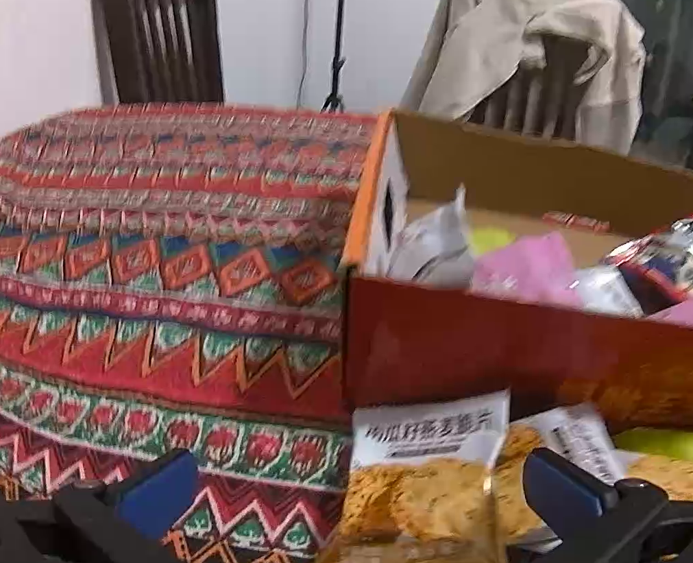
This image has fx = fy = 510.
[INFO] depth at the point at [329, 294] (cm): 28
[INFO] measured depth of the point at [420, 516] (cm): 14
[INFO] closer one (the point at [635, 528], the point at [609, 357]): point at [635, 528]
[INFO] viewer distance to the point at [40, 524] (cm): 7
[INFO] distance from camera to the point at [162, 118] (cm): 56
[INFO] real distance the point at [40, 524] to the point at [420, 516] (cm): 11
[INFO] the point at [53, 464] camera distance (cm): 17
